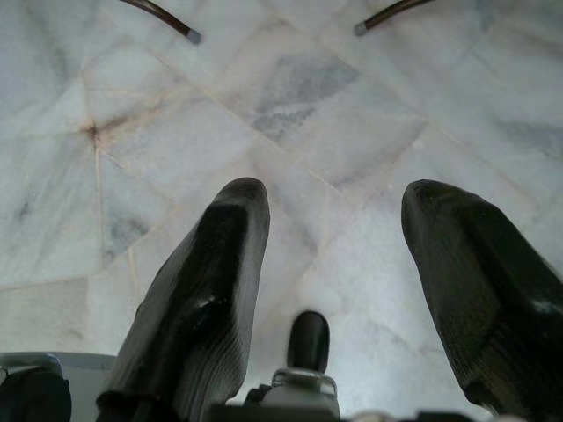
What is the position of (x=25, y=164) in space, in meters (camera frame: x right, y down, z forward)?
(-0.550, -0.089, 0.763)

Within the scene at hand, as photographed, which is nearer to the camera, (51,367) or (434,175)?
(51,367)

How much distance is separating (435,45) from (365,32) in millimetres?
166

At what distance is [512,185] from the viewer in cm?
68.4

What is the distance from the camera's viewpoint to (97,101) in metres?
0.793

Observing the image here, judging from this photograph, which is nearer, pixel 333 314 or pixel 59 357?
pixel 59 357

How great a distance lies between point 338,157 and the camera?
2.329 ft

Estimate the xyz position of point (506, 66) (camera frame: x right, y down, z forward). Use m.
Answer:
(0.512, -0.319, 0.809)

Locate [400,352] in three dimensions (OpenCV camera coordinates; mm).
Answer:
(205, 254, 612)

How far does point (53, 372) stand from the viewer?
29.2 centimetres

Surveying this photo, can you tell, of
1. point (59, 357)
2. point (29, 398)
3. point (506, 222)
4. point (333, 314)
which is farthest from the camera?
point (333, 314)

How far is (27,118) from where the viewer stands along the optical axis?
79.9cm

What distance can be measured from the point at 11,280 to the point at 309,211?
0.595 meters

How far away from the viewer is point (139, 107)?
30.57 inches

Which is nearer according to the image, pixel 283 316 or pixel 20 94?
pixel 283 316

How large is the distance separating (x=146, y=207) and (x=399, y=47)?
0.648 metres

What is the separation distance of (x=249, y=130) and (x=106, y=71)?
374 millimetres

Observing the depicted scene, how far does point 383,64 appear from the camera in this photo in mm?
774

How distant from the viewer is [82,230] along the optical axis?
2.318 feet

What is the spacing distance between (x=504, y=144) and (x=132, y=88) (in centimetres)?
80.2

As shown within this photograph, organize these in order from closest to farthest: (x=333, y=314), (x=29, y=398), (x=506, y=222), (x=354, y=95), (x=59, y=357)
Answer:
(x=506, y=222) → (x=29, y=398) → (x=59, y=357) → (x=333, y=314) → (x=354, y=95)

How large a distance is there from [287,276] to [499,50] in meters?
0.715

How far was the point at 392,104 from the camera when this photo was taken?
741mm
